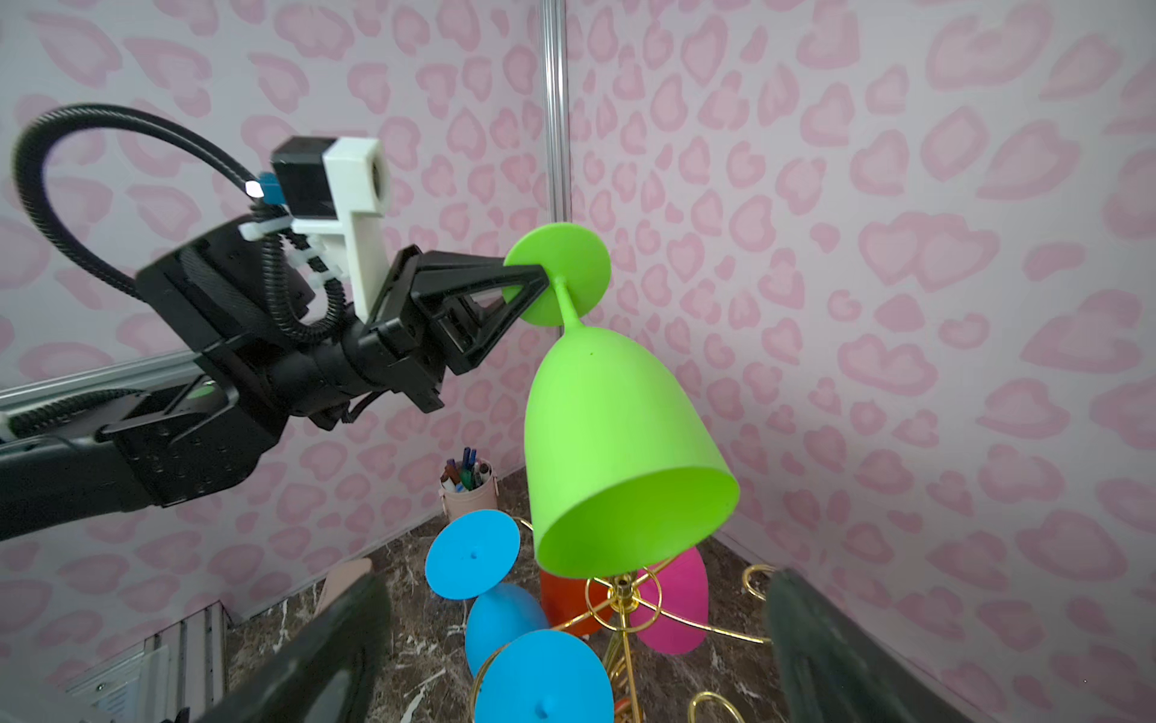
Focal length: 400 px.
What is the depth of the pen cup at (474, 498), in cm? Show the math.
Actual size ≈ 9.5 cm
Edge pixels: (443, 506), (497, 493)
Size in the image = √((497 − 443)² + (506 − 493)²) = 56 px
Distance from the camera = focal length × actual size / size in the image = 400 × 9.5 / 56 = 67.9 cm
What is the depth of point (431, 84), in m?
0.65
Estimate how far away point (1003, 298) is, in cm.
40.6
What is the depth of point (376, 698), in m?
0.53
